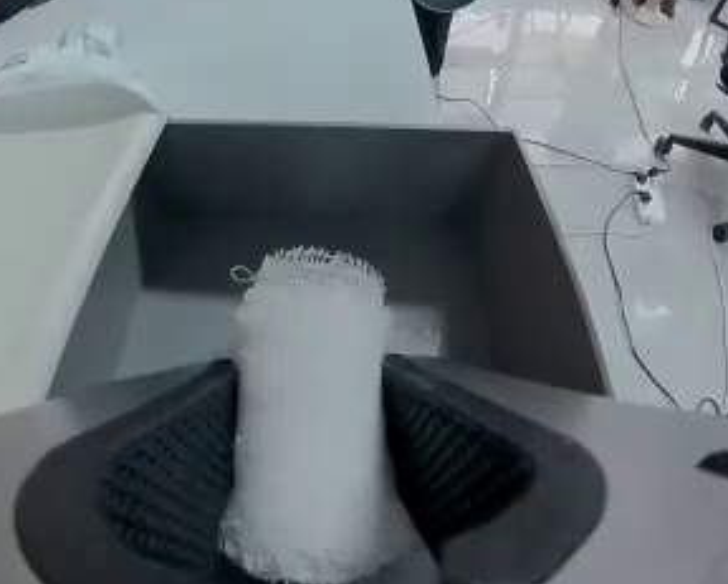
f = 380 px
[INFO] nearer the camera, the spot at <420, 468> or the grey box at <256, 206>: spot at <420, 468>
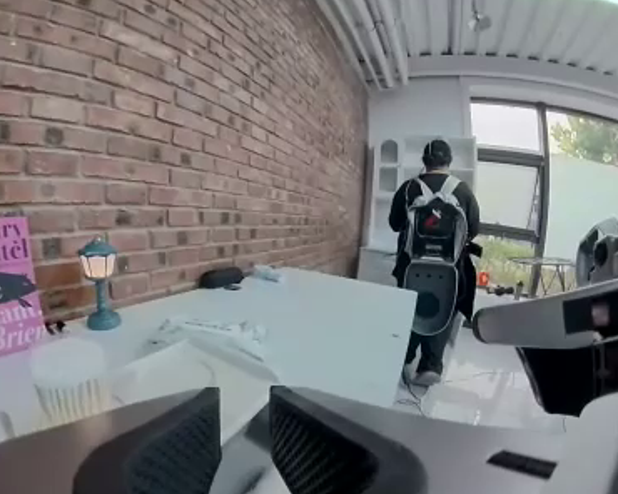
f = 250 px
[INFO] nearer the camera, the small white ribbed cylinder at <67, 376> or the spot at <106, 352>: small white ribbed cylinder at <67, 376>
